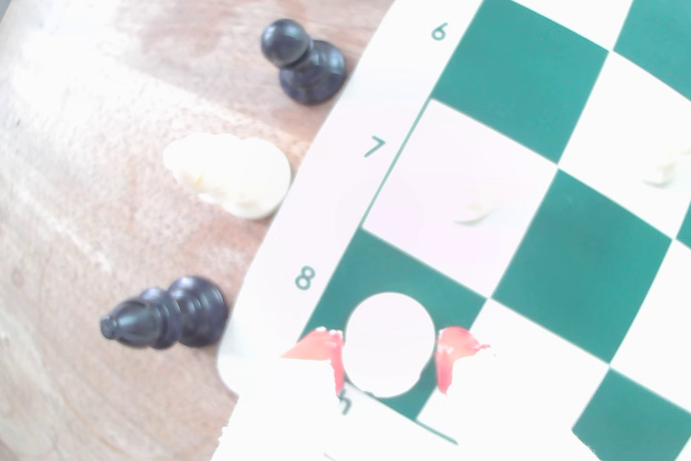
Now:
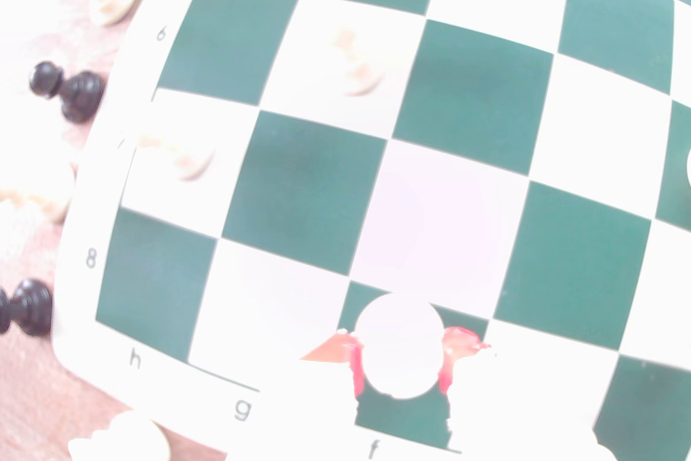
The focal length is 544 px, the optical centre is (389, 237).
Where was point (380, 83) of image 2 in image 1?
[675, 180]
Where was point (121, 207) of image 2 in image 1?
[361, 229]
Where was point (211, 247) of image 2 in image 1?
[478, 305]
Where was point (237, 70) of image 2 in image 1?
[537, 114]
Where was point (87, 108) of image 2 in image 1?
[325, 91]
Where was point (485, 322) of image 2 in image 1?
out of view
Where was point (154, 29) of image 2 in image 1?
[428, 22]
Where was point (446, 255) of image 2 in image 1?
[688, 355]
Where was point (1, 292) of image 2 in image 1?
[167, 299]
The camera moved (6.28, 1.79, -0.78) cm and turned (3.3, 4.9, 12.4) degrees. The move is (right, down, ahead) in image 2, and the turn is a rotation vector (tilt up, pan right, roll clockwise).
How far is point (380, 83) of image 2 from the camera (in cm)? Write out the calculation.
Same point in image 1: (675, 180)
Lens distortion: too large to triangulate
Estimated depth ≈ 13.8 cm
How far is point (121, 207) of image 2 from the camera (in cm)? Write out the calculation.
Same point in image 1: (361, 229)
Lens distortion: too large to triangulate
Estimated depth ≈ 14.5 cm
